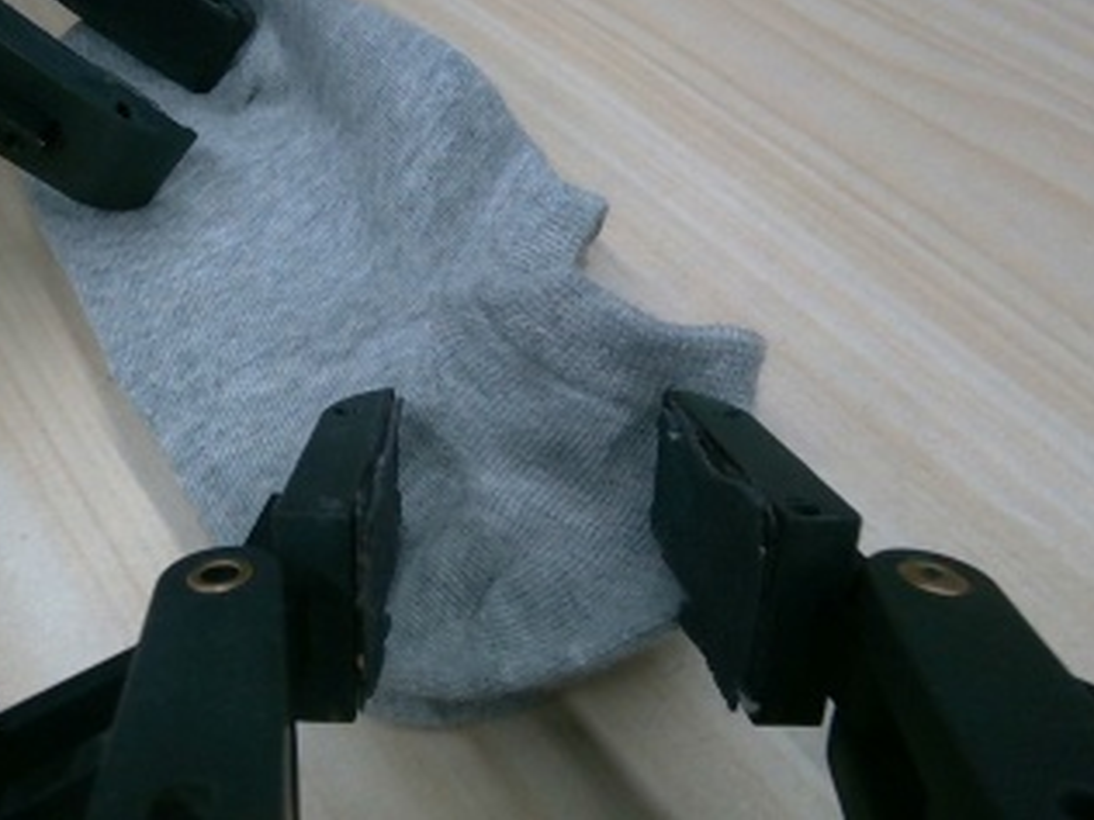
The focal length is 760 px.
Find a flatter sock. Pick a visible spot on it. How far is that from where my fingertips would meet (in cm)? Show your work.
Where the fingertips would meet: at (522, 448), depth: about 11.2 cm
Flatter sock: at (344, 261), depth: about 11.9 cm
Forward = object depth - fingertip depth = 11.9 - 11.2 = 0.7 cm
Right of the fingertips: about -2.8 cm
Down from the fingertips: about -2.9 cm
Total distance = sqrt(forward^2 + right^2 + down^2) = sqrt(0.7^2 + (-2.8)^2 + (-2.9)^2) = 4.1 cm
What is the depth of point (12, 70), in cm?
11.5
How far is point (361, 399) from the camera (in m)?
0.089
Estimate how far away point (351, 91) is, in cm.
12.3
